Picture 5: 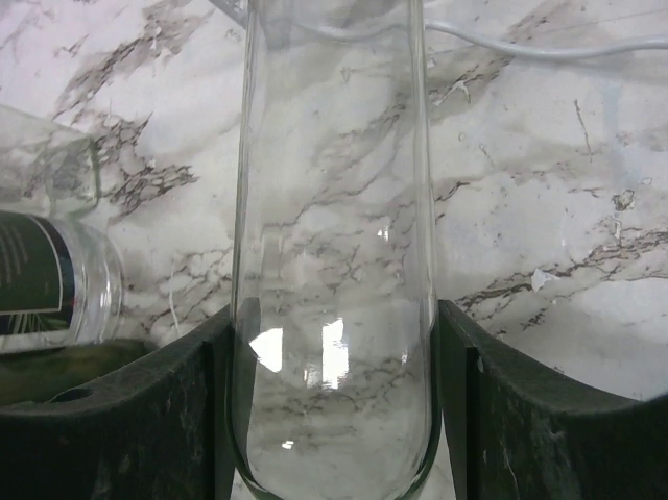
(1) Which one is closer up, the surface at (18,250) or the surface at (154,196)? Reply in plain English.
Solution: Should be the surface at (18,250).
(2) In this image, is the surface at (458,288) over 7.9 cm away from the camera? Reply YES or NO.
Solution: YES
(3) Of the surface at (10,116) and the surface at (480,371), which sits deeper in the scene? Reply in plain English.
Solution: It's the surface at (10,116).
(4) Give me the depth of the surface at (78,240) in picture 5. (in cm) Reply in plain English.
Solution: 26.5 cm from the camera.
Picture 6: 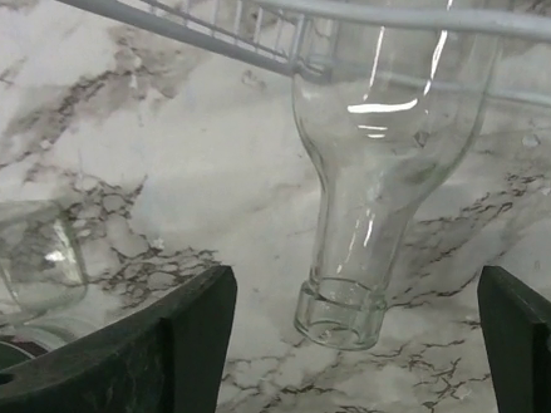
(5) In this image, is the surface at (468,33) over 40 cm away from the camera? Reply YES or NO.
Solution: NO
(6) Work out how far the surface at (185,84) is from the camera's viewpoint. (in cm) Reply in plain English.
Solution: Around 25.5 cm.
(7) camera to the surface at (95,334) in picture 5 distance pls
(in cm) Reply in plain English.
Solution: The depth is 26.0 cm.
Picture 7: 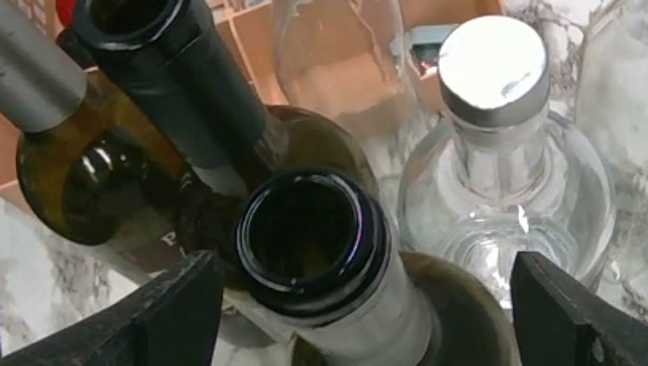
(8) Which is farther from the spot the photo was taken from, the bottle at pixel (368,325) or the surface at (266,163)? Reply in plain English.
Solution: The surface at (266,163) is the more distant one.
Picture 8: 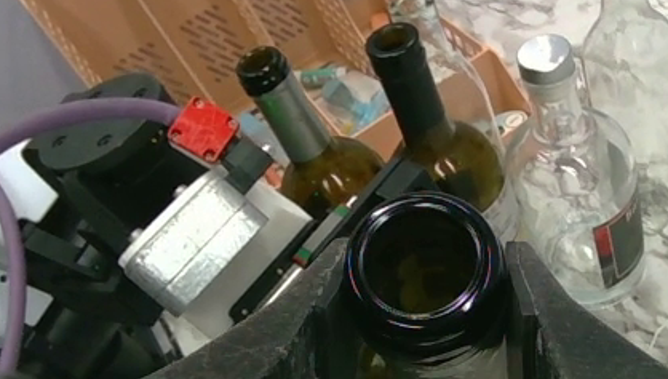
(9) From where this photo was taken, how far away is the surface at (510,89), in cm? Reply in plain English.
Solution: Roughly 65.2 cm from the viewpoint.
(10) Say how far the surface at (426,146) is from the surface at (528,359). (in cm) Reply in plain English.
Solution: That's roughly 30.0 cm.
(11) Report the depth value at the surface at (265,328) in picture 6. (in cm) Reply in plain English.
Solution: Roughly 24.6 cm.
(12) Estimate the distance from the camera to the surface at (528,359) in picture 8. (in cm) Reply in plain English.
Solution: I'd say 10.0 cm.
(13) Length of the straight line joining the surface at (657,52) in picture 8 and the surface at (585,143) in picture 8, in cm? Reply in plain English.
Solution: About 7.8 cm.
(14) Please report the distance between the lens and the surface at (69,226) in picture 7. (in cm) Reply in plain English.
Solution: Roughly 27.1 cm from the viewpoint.
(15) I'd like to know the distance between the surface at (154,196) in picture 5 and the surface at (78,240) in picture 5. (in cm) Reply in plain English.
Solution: roughly 4.8 cm
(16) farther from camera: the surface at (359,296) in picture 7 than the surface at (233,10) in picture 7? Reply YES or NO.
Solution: NO
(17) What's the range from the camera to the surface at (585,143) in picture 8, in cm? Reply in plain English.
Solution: Roughly 43.0 cm from the viewpoint.
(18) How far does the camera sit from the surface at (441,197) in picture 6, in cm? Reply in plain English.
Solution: The surface at (441,197) in picture 6 sits about 20.7 cm away.
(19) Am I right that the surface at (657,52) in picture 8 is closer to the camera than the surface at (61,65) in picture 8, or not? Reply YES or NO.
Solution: YES
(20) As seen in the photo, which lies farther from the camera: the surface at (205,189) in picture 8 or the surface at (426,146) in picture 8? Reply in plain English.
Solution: It's the surface at (426,146) in picture 8.
